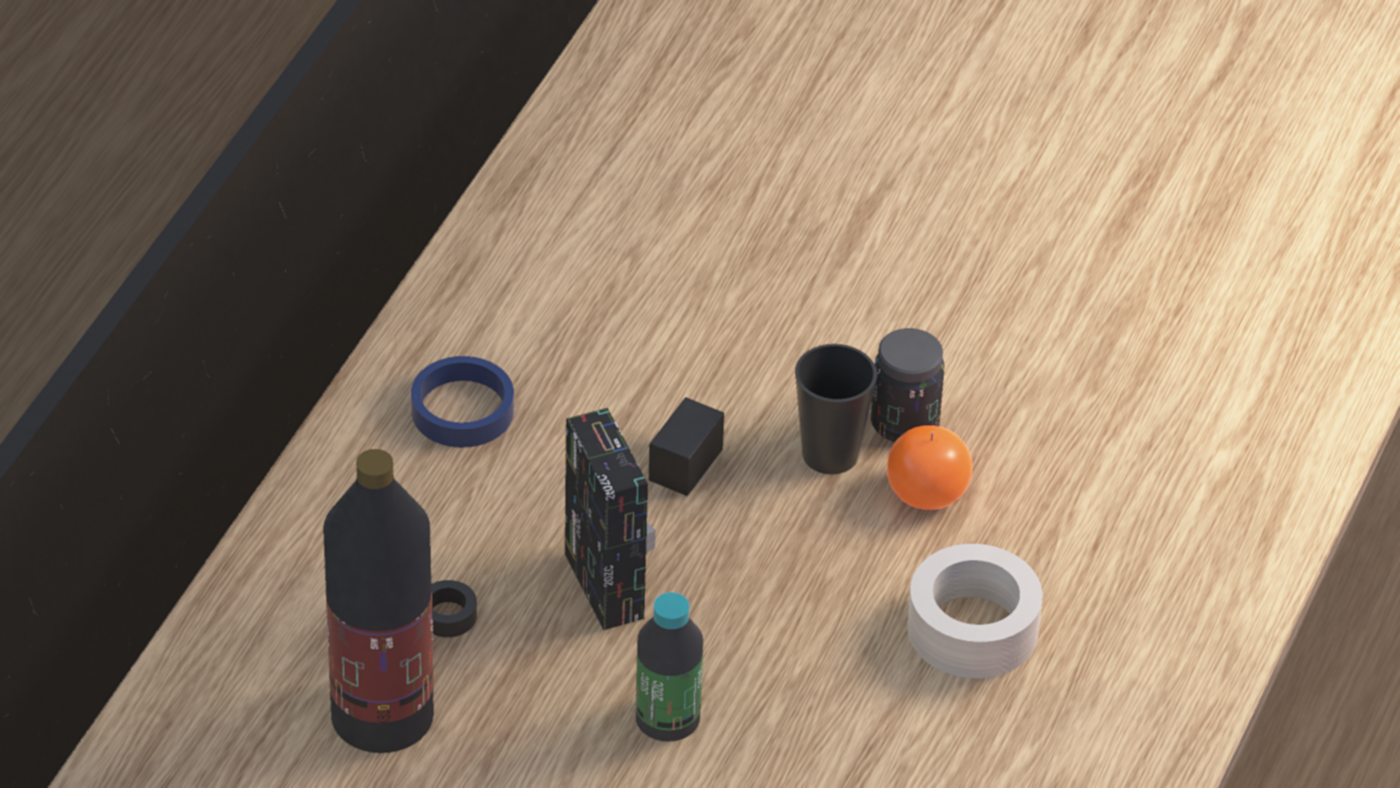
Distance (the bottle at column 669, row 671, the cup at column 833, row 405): 1 foot
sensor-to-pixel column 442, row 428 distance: 14 feet
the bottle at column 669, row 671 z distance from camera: 13 feet
